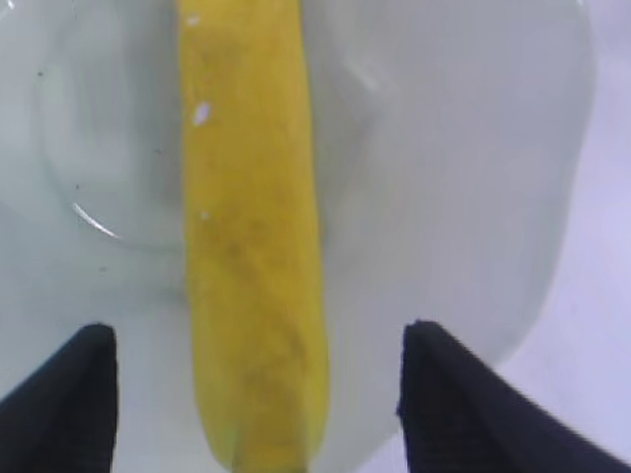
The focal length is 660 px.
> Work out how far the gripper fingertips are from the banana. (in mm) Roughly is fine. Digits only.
58
